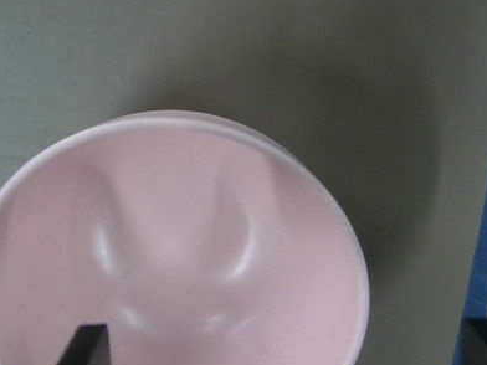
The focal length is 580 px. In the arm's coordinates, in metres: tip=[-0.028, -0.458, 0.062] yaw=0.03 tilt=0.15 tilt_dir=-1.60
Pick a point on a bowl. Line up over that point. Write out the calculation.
Bowl: pixel (170, 227)
Going straight down, the gripper lands at: (273, 250)
Gap right in the picture ≈ -0.039 m
Gap up in the picture ≈ 0.005 m
Picture right, in the arm's axes = (cos(yaw), sin(yaw)) = (cos(0.03), sin(0.03)) = (1.000, 0.030)
Picture up, in the arm's axes = (-sin(yaw), cos(yaw)) = (-0.030, 1.000)
Move = gap right × picture right + gap up × picture up = -0.039 × (1.000, 0.030) + 0.005 × (-0.030, 1.000) = (-0.039, 0.004) m
Target = tip + move = (-0.028, -0.458) + (-0.039, 0.004) = (-0.067, -0.454) m
Distance to move = √((-0.039)² + 0.004²) = 0.039 m
Lined up already (within 0.02 m)? 0.039 ≥ 0.02, so no
